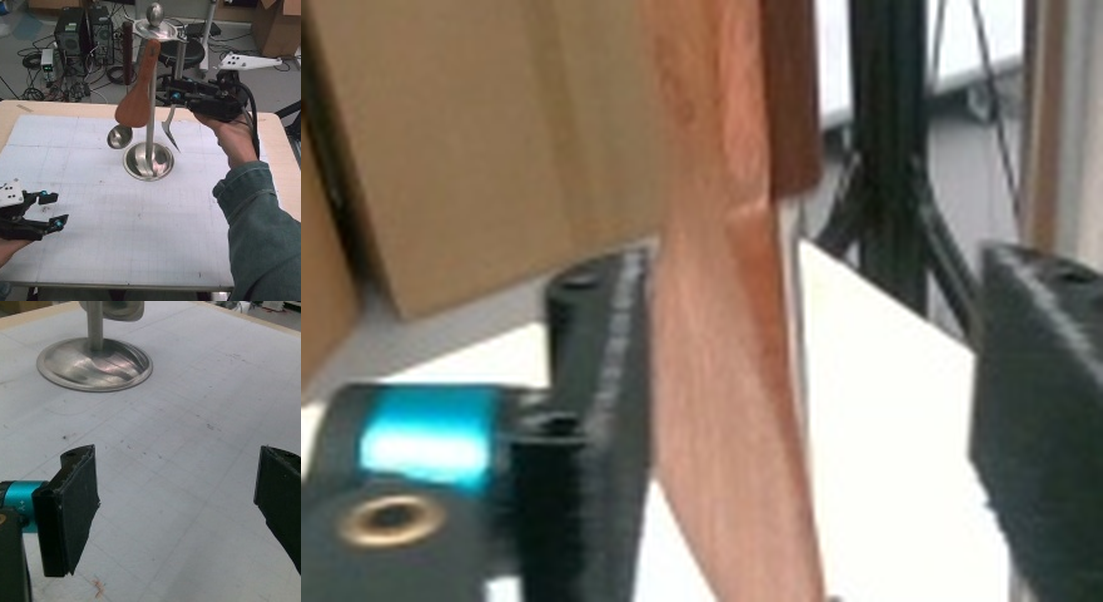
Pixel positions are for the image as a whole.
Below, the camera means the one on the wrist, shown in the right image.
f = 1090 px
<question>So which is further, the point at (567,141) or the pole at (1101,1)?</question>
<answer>The point at (567,141)</answer>
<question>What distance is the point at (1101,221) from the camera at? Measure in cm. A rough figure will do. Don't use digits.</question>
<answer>Sixteen centimetres</answer>
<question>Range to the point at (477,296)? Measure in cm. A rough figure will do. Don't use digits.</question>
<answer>Two hundred two centimetres</answer>
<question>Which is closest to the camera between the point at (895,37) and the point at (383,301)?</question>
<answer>The point at (895,37)</answer>
